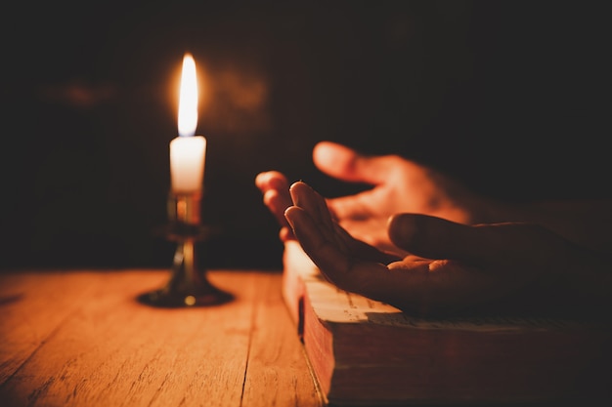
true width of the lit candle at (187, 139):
0.8 inches.
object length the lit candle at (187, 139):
3.4 inches.
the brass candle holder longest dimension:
2.7 inches.
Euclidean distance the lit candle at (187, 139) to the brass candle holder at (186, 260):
3.0 inches.
